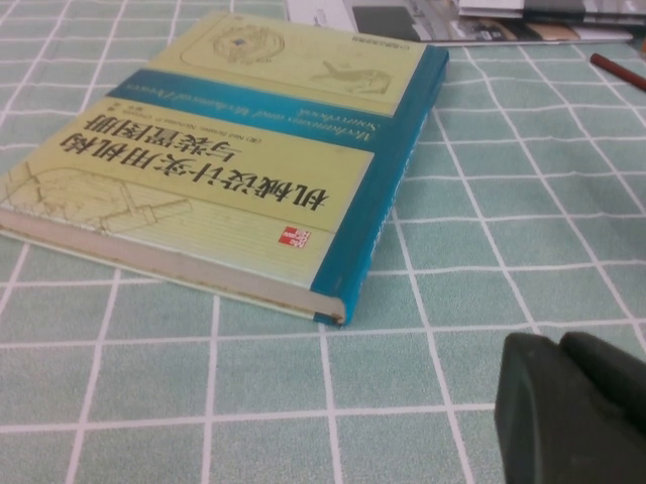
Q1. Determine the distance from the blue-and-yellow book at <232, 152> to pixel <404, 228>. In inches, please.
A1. That's roughly 4.1 in.

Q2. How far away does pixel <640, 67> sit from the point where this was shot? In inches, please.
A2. Somewhere near 19.6 in.

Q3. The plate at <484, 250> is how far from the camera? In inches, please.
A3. I don't see a plate.

